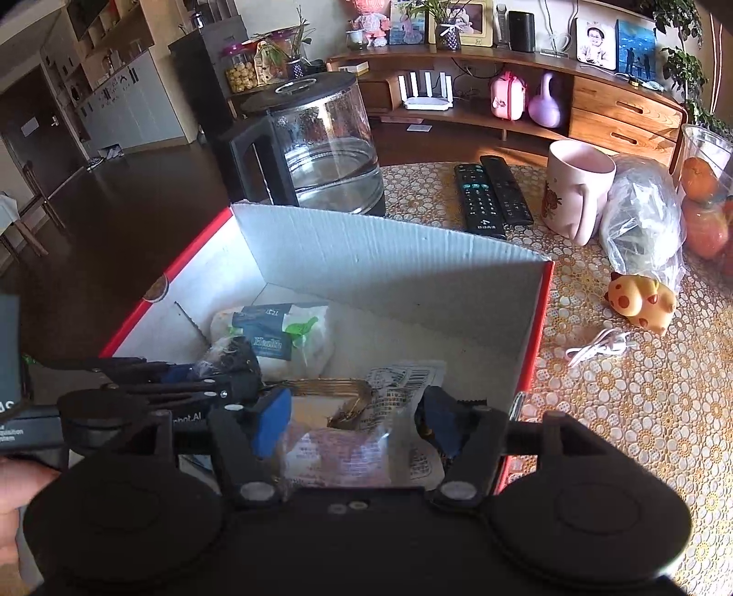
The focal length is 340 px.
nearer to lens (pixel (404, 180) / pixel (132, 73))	pixel (404, 180)
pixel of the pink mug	(577, 193)
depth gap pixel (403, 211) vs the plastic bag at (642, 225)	0.175 m
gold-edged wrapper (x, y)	(335, 394)
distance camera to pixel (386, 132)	1.664 m
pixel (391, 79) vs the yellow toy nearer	the yellow toy
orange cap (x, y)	not in this picture
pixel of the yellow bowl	yellow bowl not visible
